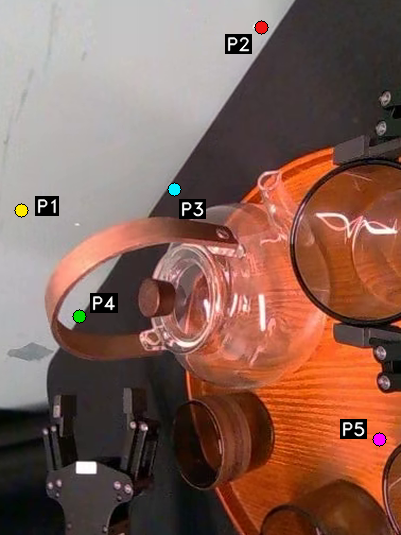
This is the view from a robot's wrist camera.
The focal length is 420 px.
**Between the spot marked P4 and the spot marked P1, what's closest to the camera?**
The spot marked P1

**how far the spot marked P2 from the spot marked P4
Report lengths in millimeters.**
516 mm

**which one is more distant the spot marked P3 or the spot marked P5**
The spot marked P3

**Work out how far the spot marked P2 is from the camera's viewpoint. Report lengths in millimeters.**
374 mm

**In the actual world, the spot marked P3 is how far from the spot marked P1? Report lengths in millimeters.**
170 mm

